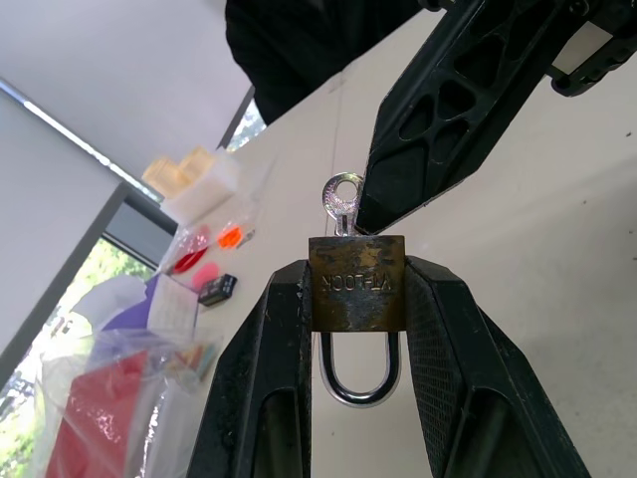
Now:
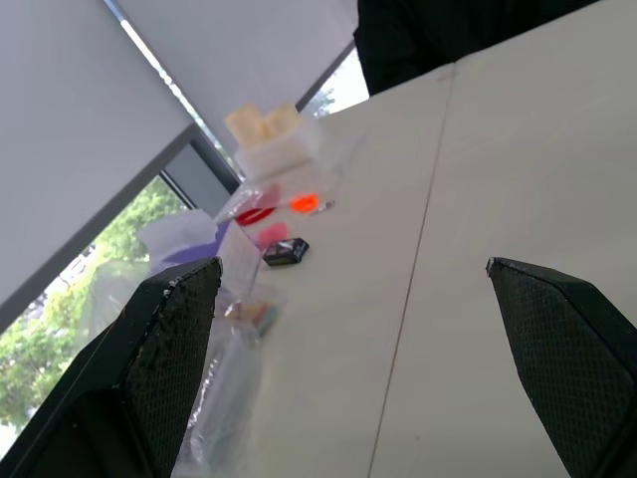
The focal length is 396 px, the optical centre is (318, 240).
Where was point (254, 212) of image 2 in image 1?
[189, 257]
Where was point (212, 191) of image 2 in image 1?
[157, 240]
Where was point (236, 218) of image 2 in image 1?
[172, 268]
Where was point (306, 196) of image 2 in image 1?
[231, 230]
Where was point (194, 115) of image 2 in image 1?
[122, 173]
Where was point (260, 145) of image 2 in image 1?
[182, 192]
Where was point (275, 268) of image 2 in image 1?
[211, 307]
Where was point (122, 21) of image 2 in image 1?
[25, 101]
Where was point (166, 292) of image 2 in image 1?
on the gripper
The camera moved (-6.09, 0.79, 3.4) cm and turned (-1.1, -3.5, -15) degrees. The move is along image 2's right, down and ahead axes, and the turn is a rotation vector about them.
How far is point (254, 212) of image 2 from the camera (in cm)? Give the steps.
Match in image 1: (189, 257)
Lens distortion: small
Without the rotation = (189, 257) rotated by (1.1, 3.5, 15) degrees = (216, 219)
Shift in x = 216 - 254 = -38 px
Pixels from centre = 216 - 318 = -102 px
Depth = (focal length * move right - pixels from centre * move ahead) / shift = (396 * (-6.09) - (-102) * 3.4) / (-38) = (-2411.64 - (-346.8)) / (-38) = -2064.84 / (-38) = 54.3 cm
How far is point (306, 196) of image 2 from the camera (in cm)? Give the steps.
Match in image 1: (231, 230)
Lens distortion: small
Without the rotation = (231, 230) rotated by (1.1, 3.5, 15) degrees = (262, 204)
Shift in x = 262 - 306 = -44 px
Pixels from centre = 262 - 318 = -56 px
Depth = (focal length * move right - pixels from centre * move ahead) / shift = (396 * (-6.09) - (-56) * 3.4) / (-44) = (-2411.64 - (-190.4)) / (-44) = -2221.24 / (-44) = 50.5 cm
